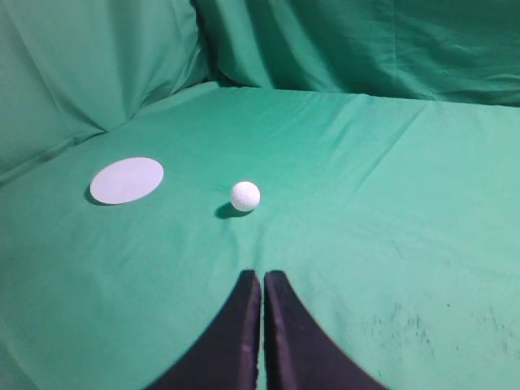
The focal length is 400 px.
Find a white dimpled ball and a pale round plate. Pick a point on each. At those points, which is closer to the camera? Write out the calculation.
White dimpled ball: at (244, 195), depth ≈ 52.0 cm
Pale round plate: at (128, 179), depth ≈ 67.4 cm
Comparison: 52.0 < 67.4
Closer: white dimpled ball
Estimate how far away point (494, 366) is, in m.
0.309
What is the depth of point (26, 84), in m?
0.733
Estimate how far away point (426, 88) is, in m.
0.736
